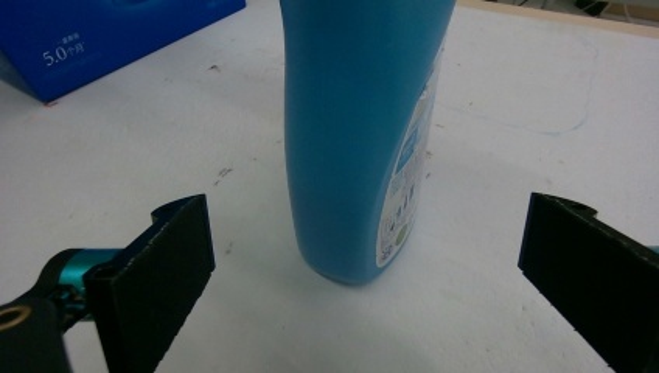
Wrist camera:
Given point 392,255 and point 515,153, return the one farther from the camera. point 515,153
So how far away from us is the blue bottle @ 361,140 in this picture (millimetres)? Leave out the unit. 99
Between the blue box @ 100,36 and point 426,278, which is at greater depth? blue box @ 100,36
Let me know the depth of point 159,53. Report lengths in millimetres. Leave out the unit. 338
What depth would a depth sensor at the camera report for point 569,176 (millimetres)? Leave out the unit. 201
